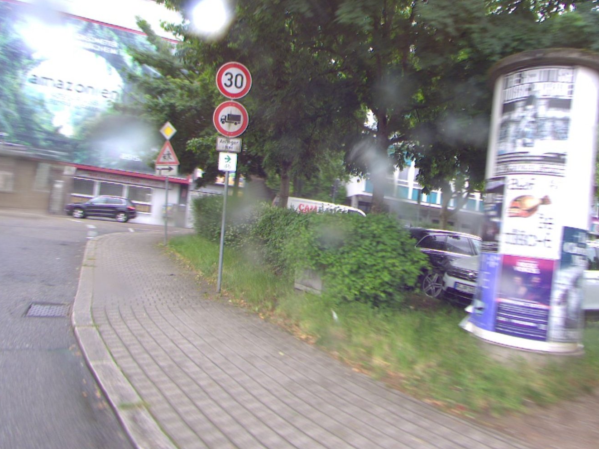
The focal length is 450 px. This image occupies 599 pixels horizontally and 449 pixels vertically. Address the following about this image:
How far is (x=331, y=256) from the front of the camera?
6.69m

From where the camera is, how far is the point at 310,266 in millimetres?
6813

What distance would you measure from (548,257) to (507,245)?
1.42 ft

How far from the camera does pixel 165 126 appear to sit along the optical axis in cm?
1770

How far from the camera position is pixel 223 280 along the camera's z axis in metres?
8.82

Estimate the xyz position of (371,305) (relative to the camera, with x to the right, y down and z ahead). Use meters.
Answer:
(1.01, 1.09, 6.14)

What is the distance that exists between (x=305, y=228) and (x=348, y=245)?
107cm

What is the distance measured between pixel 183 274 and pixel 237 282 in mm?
1738

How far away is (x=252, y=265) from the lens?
9.48 m

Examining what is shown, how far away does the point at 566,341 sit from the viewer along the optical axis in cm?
442

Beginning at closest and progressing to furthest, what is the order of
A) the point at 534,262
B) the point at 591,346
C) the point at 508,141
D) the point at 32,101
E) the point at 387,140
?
1. the point at 534,262
2. the point at 508,141
3. the point at 591,346
4. the point at 387,140
5. the point at 32,101

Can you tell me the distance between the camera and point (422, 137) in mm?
8274

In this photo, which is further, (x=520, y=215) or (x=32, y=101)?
(x=32, y=101)

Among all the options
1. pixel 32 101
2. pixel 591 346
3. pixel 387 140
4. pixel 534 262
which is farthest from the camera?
pixel 32 101

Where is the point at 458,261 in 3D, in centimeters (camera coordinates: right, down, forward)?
(278, 62, 754)

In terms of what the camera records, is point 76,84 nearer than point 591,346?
No

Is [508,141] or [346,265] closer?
[508,141]

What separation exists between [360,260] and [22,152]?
3252 centimetres

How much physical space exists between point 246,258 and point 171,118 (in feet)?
20.5

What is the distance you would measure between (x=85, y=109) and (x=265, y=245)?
1068 inches

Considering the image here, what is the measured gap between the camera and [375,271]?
615 centimetres

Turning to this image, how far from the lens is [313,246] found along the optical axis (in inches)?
266

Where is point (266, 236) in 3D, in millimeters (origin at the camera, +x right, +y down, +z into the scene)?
(-736, 270, 10482)
